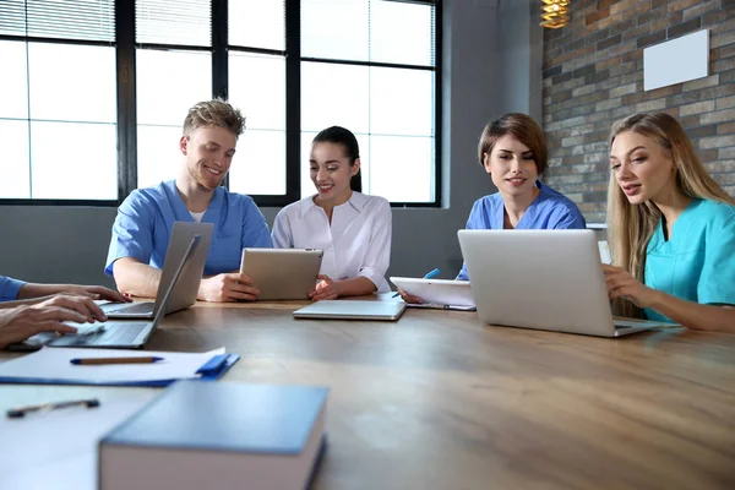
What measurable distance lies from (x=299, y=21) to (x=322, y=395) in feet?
14.1

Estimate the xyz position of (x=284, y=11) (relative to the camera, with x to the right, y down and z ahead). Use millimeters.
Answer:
(-569, -1607, 4527)

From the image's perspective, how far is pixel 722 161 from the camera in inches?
129

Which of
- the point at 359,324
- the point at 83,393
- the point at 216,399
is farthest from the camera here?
the point at 359,324

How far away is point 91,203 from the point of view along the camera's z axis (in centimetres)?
411

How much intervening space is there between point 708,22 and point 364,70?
2.27 meters

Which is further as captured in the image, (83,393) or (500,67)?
(500,67)

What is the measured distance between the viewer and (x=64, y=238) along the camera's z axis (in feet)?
12.8

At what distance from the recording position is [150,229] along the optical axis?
91.5 inches

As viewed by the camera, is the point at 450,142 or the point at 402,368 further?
the point at 450,142

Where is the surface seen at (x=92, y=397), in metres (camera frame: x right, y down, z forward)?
(-0.33, 0.18, 0.80)

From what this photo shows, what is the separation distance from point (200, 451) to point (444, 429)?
0.32m

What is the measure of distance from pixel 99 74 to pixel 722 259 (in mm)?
3714

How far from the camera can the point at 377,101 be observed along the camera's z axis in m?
4.84

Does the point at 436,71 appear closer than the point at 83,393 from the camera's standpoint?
No

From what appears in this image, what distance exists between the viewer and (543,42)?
464 cm

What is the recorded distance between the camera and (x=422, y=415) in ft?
2.47

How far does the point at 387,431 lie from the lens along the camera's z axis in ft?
2.27

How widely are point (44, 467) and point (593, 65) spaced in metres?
4.20

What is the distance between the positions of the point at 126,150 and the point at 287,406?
3926mm

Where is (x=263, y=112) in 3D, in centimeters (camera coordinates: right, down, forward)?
(-71, -92, 453)

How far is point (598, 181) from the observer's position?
13.5 feet

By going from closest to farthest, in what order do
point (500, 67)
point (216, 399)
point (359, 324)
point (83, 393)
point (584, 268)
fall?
point (216, 399) < point (83, 393) < point (584, 268) < point (359, 324) < point (500, 67)
